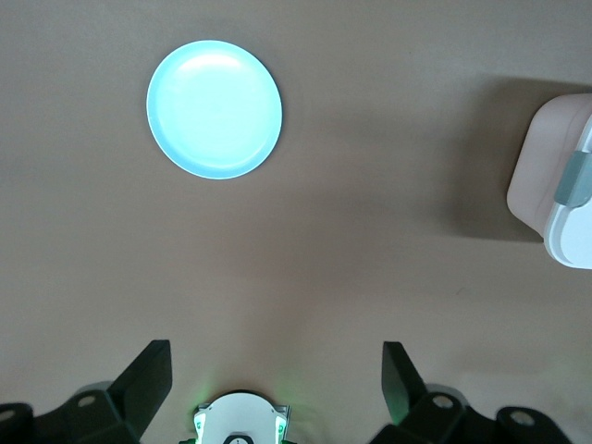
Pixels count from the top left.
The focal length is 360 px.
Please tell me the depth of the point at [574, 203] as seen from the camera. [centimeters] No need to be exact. 43cm
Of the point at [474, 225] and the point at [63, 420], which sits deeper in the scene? The point at [474, 225]
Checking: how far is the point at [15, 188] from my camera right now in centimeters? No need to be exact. 54cm
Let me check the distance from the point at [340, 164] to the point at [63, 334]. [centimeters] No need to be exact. 58cm
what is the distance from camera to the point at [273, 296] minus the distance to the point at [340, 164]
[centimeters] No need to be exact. 8cm
